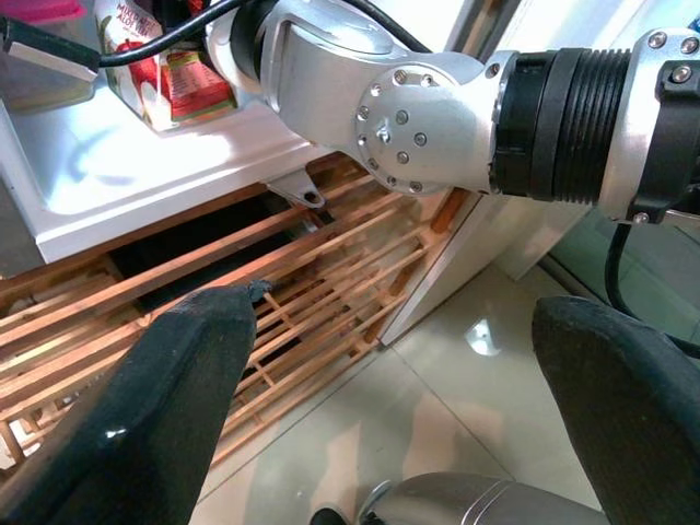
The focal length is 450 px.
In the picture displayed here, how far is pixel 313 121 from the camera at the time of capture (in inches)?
7.94

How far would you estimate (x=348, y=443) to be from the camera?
0.84 meters

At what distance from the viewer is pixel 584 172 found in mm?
151

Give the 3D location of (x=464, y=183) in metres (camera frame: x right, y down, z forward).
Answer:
(0.044, -0.032, 0.178)

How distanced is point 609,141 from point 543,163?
2.1cm

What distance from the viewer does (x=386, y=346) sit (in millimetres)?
950

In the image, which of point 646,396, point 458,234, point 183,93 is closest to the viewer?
point 646,396

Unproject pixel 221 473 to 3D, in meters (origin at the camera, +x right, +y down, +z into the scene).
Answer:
(-0.229, 0.364, 0.762)

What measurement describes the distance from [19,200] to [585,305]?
0.25m

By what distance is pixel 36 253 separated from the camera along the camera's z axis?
0.24 metres

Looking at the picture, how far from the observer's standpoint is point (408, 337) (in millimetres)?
976

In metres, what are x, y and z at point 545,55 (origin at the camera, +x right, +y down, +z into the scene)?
(0.066, -0.071, 0.151)

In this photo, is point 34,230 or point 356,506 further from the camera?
point 356,506

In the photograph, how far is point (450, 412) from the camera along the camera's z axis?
913 mm

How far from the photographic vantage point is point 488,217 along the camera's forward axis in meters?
0.64

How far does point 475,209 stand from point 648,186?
48.3 centimetres

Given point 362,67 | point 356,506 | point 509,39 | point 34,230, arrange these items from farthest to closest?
point 356,506
point 509,39
point 34,230
point 362,67

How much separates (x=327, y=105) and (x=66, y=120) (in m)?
0.19

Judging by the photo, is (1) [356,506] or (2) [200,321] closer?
(2) [200,321]

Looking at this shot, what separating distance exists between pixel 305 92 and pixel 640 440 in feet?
0.58

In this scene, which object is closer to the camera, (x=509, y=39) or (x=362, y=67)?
(x=362, y=67)

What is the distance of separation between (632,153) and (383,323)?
732 millimetres

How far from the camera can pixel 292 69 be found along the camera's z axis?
195mm
